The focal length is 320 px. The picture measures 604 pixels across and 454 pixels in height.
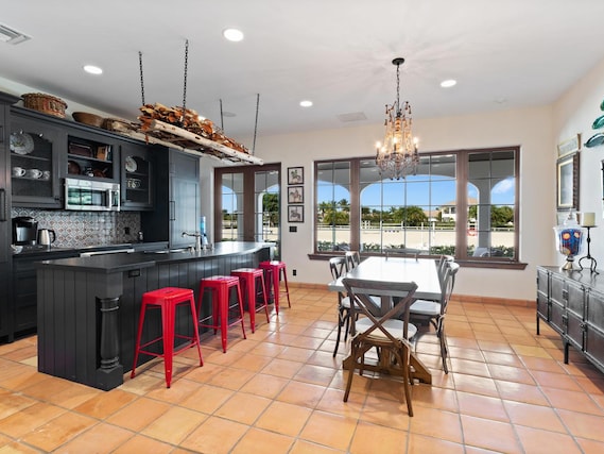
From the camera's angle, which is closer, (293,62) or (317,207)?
(293,62)

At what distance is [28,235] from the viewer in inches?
144

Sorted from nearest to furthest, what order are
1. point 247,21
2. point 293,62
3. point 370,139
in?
1. point 247,21
2. point 293,62
3. point 370,139

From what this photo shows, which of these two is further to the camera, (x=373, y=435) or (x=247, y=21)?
(x=247, y=21)

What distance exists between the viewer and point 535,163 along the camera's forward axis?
15.0ft

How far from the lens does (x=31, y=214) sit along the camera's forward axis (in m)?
3.97

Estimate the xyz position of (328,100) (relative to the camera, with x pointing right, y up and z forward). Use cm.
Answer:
(37, 174, 433)

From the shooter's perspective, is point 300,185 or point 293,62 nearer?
point 293,62

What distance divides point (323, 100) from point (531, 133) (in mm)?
3097

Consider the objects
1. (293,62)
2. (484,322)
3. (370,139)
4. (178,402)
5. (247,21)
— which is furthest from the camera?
(370,139)

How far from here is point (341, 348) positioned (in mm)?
3097

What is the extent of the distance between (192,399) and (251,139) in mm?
5015

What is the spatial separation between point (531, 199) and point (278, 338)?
415 centimetres

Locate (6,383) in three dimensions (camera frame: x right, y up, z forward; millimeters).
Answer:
(-2241, -1185, 2427)

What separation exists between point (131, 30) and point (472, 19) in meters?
2.88

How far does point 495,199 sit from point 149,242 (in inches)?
218

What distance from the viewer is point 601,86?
3223 millimetres

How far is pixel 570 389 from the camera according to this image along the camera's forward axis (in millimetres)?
2325

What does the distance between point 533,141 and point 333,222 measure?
328cm

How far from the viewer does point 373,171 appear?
5613 mm

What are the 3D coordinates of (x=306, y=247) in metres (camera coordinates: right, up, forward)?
(0.08, -0.38, 5.93)

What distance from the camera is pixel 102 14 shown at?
255 cm

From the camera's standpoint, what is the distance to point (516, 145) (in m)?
4.70
